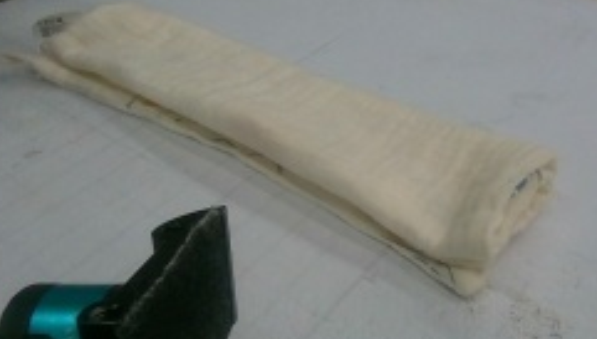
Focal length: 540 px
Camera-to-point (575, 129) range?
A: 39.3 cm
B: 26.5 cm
B: 26.5 cm
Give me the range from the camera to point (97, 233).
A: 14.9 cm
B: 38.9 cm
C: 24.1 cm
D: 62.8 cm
C: 24.1 cm
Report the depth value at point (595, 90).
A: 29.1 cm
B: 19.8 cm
A: 29.1 cm
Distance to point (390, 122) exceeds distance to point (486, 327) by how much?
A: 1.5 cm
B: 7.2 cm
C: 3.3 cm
B: 7.2 cm
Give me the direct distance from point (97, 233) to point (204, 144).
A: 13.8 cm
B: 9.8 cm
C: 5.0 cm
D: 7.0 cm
D: 7.0 cm
